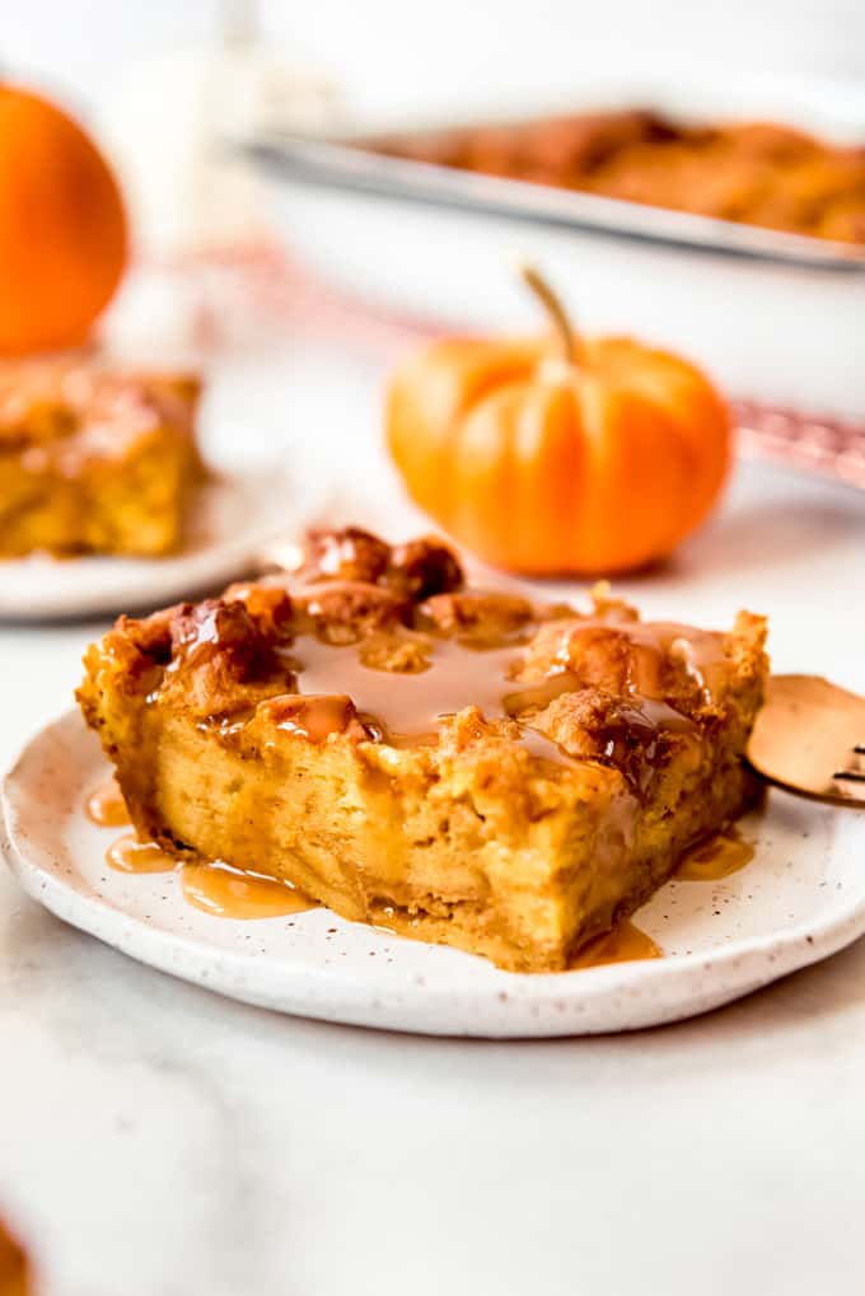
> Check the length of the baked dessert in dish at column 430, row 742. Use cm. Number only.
10.3
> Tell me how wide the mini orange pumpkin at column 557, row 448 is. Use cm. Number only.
7.2
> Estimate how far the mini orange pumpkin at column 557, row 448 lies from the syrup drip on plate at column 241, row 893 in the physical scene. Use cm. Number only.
16.6
